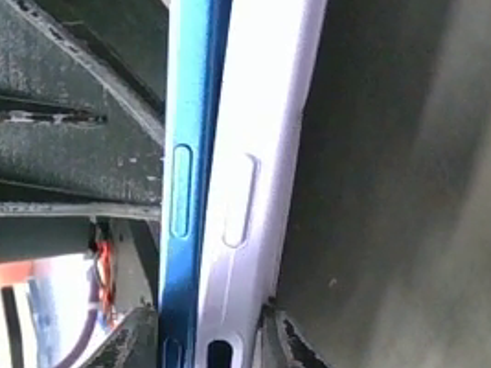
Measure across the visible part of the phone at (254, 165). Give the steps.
True span ≈ 1.6 cm
Edge pixels: (213, 158), (293, 172)
Apparent span = √((293 − 213)² + (172 − 158)²) = 81 px
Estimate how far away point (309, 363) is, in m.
0.110
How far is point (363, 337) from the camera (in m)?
0.174
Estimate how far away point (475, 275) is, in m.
0.133
